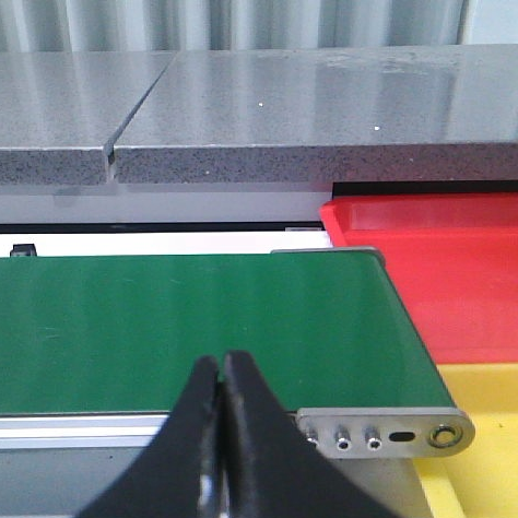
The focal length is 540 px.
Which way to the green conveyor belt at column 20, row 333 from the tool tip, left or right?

Left

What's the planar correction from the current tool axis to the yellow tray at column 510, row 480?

15.4 cm right and 14.9 cm down

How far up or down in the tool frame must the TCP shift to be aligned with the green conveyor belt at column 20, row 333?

8.2 cm down

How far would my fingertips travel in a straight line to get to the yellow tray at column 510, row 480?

~25.3 cm

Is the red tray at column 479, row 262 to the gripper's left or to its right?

Right

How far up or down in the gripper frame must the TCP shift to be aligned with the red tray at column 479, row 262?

11.5 cm down

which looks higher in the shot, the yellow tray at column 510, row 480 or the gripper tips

The gripper tips

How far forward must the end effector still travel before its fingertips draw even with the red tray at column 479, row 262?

~36.5 cm

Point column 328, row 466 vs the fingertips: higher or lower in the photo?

Lower

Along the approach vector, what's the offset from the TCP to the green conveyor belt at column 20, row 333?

~17.2 cm

